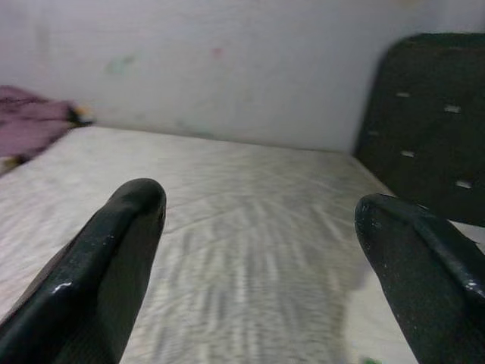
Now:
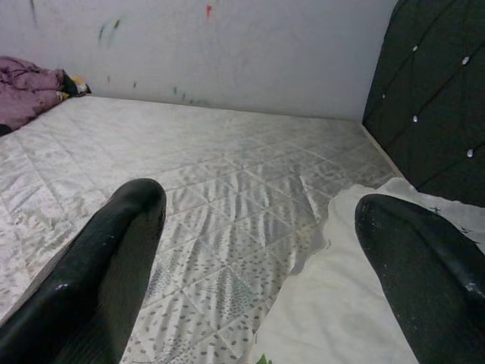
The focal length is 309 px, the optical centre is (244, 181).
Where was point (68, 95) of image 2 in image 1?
[75, 125]
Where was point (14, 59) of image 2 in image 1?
[18, 89]
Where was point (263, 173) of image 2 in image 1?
[282, 201]
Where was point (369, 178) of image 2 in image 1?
hidden
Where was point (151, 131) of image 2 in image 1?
[166, 162]
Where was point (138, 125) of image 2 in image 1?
[152, 156]
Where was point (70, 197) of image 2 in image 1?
hidden
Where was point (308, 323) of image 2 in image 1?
[392, 326]
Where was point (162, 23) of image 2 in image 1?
[172, 62]
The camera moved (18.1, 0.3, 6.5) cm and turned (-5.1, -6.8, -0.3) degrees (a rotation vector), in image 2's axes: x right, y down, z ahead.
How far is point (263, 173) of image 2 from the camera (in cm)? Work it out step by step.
Match in image 1: (282, 201)
Lens distortion: small
Corrected for the turn = (282, 201) rotated by (5.1, 6.8, 0.3) degrees = (320, 174)
Disparity in x = 320 - 263 = 57 px
Pixels from centre = 320 - 244 = 76 px
Depth = (focal length * move right - pixels from centre * move ahead) / disparity = (309 * 18.1 - 76 * 6.5) / 57 = (5592.9 - 494) / 57 = 5098.9 / 57 = 89.5 cm
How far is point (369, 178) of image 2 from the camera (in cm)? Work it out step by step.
Match in image 1: hidden, so can't triangulate
Depth by eye ≈ 92.2 cm
